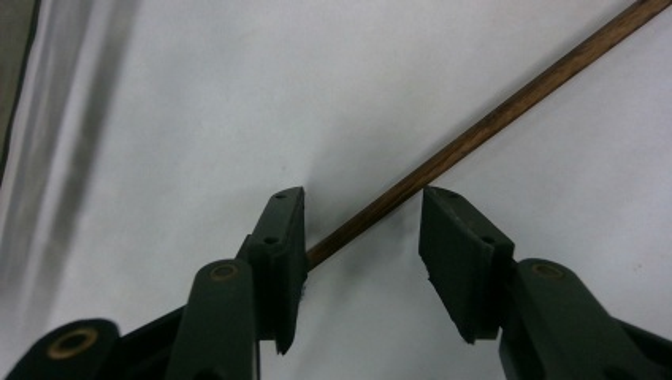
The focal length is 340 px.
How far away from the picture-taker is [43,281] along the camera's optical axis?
120 millimetres

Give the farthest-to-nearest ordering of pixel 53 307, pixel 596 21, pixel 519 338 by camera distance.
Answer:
pixel 53 307
pixel 596 21
pixel 519 338

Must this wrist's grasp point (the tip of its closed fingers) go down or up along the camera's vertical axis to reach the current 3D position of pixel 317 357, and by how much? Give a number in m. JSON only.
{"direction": "down", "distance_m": 0.054}

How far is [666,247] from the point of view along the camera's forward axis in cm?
11.5

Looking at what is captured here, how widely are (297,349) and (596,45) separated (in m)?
0.139

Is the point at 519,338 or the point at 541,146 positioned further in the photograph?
the point at 541,146

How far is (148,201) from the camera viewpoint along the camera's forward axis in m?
0.115

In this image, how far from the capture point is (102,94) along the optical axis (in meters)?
0.108

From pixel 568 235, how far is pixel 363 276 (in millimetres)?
70

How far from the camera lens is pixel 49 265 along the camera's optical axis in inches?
4.69

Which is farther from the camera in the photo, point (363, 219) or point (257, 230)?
point (363, 219)

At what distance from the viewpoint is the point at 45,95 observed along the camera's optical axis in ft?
0.354

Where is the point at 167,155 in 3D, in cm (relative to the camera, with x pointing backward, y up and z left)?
(-11.2, 1.1, 5.5)

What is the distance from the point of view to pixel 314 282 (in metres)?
0.119

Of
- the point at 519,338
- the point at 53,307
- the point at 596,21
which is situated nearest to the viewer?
the point at 519,338

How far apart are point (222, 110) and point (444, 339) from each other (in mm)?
110

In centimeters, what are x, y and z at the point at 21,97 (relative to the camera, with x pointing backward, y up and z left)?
(-10.5, 2.8, 9.6)

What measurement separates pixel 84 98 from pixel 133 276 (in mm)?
61

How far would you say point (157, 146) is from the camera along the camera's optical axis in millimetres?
111

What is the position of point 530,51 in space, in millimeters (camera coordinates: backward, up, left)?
(-104, 42, -60)

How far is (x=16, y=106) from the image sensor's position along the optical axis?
105mm

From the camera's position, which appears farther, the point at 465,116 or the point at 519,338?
the point at 465,116

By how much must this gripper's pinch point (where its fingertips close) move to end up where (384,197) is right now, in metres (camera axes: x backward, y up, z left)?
(0.000, 0.004, -0.006)

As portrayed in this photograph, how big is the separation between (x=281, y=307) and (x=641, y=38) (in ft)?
0.421

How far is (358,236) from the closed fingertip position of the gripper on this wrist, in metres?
0.010

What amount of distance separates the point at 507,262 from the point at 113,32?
12.6 centimetres

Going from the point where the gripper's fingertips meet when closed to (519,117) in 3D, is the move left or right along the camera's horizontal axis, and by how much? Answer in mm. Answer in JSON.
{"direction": "right", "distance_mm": 47}
